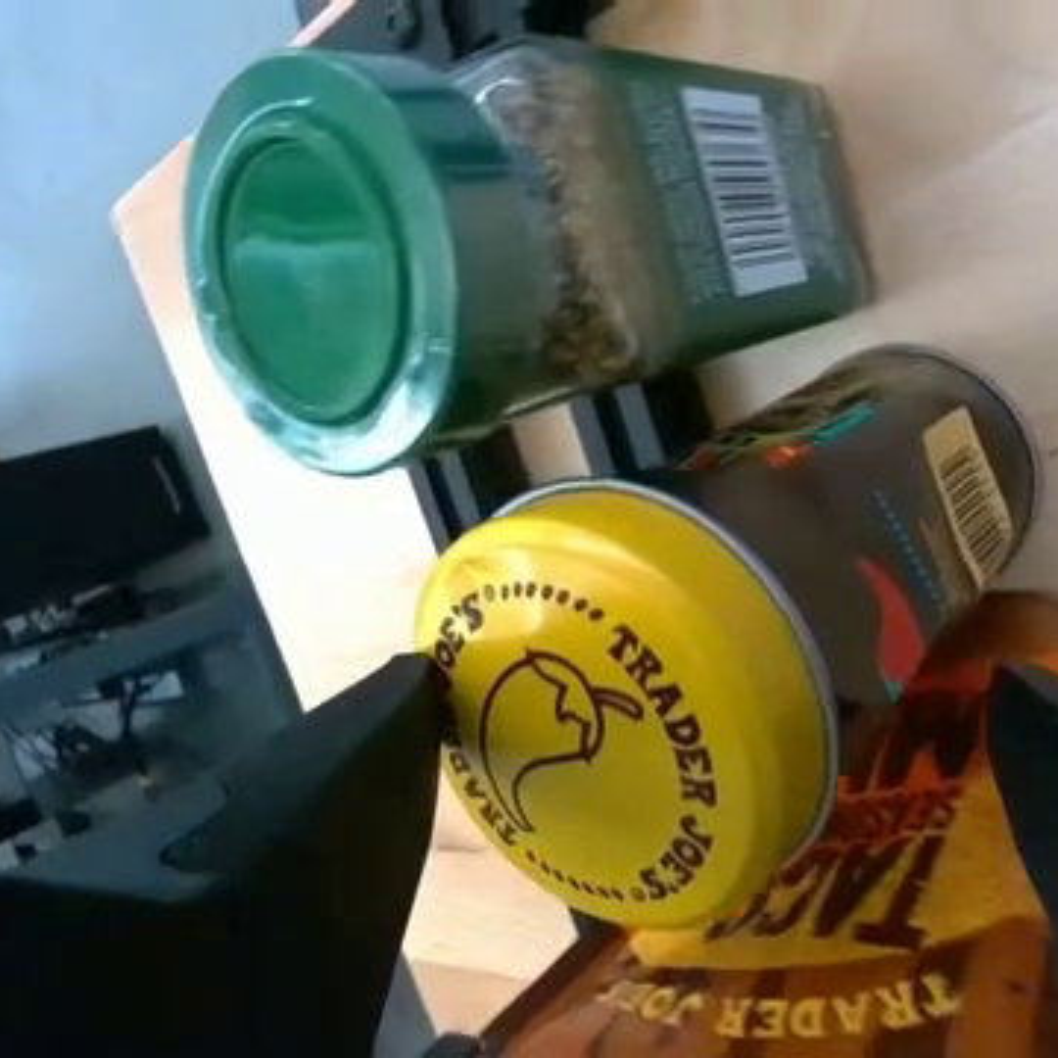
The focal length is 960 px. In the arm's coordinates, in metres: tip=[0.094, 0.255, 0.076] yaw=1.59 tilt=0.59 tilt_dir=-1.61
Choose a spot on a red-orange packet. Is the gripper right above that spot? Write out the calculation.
Red-orange packet: at (927, 853)
Going straight down, the gripper lands at: (699, 704)
Error right in the picture ≈ 0.022 m
Error up in the picture ≈ -0.023 m
Picture right, in the arm's axes = (cos(yaw), sin(yaw)) = (cos(1.59), sin(1.59)) = (-0.019, 1.000)
Picture up, in the arm's axes = (-sin(yaw), cos(yaw)) = (-1.000, -0.019)
Move = error right × picture right + error up × picture up = 0.022 × (-0.019, 1.000) + (-0.023) × (-1.000, -0.019) = (0.023, 0.022) m
Goal = tip + move = (0.094, 0.255) + (0.023, 0.022) = (0.117, 0.277) m
Length of the move = √(0.023² + 0.022²) = 0.032 m
Lined up (within 0.02 m)? 0.032 ≥ 0.02, so no
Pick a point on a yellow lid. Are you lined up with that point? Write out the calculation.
Yellow lid: at (633, 706)
Going straight down, the gripper lands at: (699, 704)
Error right in the picture ≈ 0.003 m
Error up in the picture ≈ 0.010 m
Picture right, in the arm's axes = (cos(yaw), sin(yaw)) = (cos(1.59), sin(1.59)) = (-0.019, 1.000)
Picture up, in the arm's axes = (-sin(yaw), cos(yaw)) = (-1.000, -0.019)
Move = error right × picture right + error up × picture up = 0.003 × (-0.019, 1.000) + 0.010 × (-1.000, -0.019) = (-0.010, 0.003) m
Goal = tip + move = (0.094, 0.255) + (-0.010, 0.003) = (0.084, 0.258) m
Length of the move = √((-0.010)² + 0.003²) = 0.010 m
Lined up (within 0.02 m)? 0.010 < 0.02, so yes
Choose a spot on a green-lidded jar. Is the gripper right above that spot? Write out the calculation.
Green-lidded jar: at (456, 251)
Going straight down, the gripper lands at: (699, 704)
Error right in the picture ≈ -0.018 m
Error up in the picture ≈ 0.050 m
Picture right, in the arm's axes = (cos(yaw), sin(yaw)) = (cos(1.59), sin(1.59)) = (-0.019, 1.000)
Picture up, in the arm's axes = (-sin(yaw), cos(yaw)) = (-1.000, -0.019)
Move = error right × picture right + error up × picture up = -0.018 × (-0.019, 1.000) + 0.050 × (-1.000, -0.019) = (-0.050, -0.019) m
Goal = tip + move = (0.094, 0.255) + (-0.050, -0.019) = (0.044, 0.236) m
Length of the move = √((-0.050)² + (-0.019)²) = 0.053 m
Lined up (within 0.02 m)? 0.053 ≥ 0.02, so no
